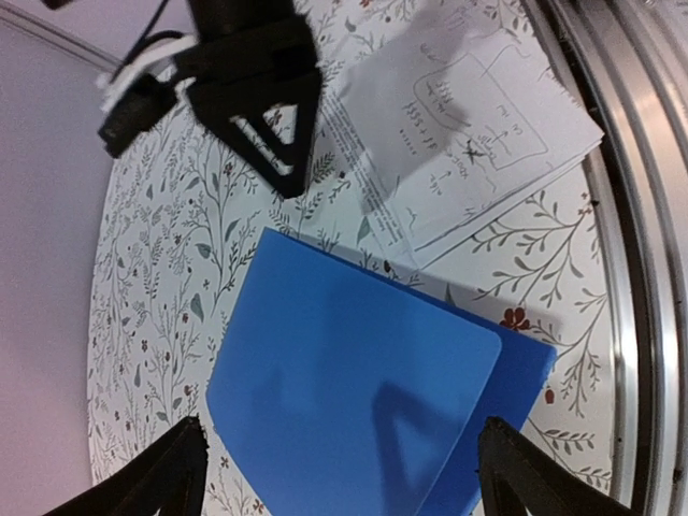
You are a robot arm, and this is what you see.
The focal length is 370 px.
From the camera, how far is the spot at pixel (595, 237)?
7 inches
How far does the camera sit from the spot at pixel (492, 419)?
3 inches
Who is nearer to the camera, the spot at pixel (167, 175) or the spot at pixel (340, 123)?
the spot at pixel (340, 123)
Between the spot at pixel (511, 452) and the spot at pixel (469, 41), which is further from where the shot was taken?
the spot at pixel (469, 41)
